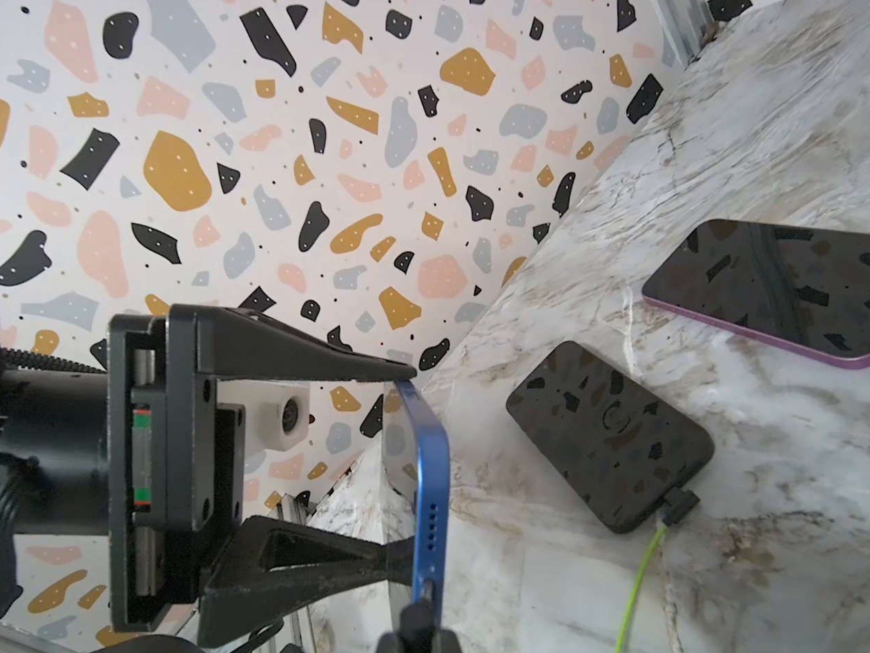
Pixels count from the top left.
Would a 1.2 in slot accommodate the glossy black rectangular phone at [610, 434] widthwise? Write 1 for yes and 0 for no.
0

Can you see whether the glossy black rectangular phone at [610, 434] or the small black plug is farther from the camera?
glossy black rectangular phone

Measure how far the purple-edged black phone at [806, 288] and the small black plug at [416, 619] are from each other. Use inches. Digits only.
11.1

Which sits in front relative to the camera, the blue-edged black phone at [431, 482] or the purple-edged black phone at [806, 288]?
blue-edged black phone

